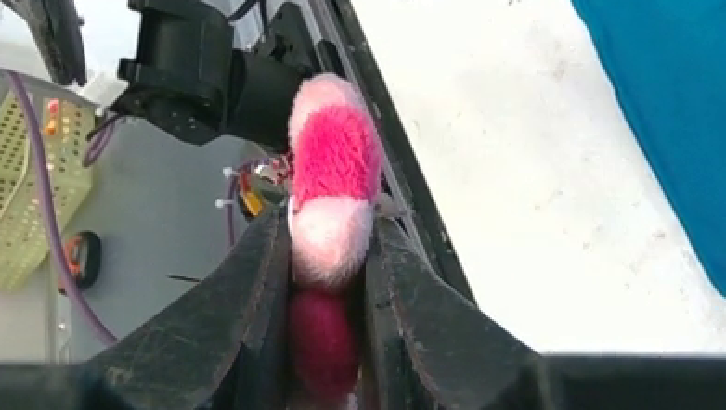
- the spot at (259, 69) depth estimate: 0.57 m.
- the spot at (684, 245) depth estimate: 0.35 m.
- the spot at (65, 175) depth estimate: 0.94 m.
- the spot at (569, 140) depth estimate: 0.40 m.
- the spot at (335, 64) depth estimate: 0.58 m.
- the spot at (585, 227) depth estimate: 0.39 m.
